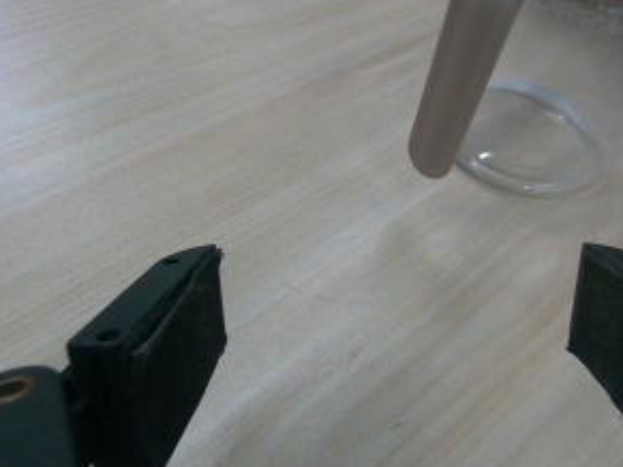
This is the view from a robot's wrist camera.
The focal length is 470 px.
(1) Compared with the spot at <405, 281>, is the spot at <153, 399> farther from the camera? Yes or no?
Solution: No.
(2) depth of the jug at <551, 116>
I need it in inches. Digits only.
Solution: 5.9
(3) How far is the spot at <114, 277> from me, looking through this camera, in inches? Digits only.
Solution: 5.9
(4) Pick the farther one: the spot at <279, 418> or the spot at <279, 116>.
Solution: spot at <279, 116>
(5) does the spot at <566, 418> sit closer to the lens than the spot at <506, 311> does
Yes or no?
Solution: Yes.
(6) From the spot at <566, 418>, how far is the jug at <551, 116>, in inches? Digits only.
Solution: 3.8
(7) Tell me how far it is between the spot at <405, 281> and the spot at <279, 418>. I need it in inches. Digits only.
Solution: 2.3
